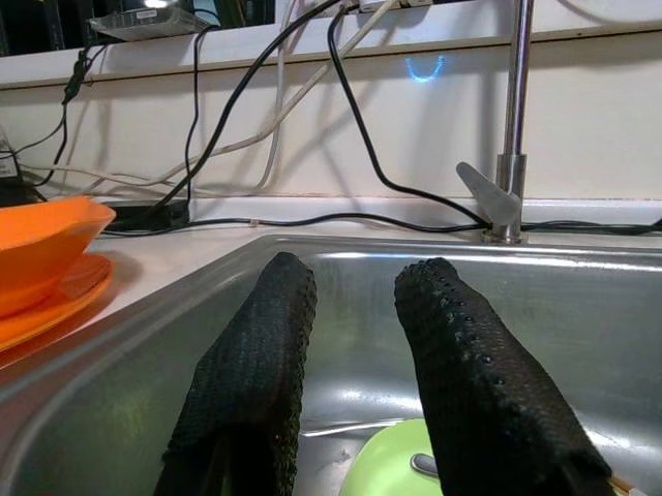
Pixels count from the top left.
nearest pick (point column 358, row 226, point column 246, row 316)	Point column 246, row 316.
camera proximity point column 577, row 282 vs point column 256, row 36	Point column 577, row 282.
more distant of point column 278, row 228 / point column 465, row 62	Point column 278, row 228.
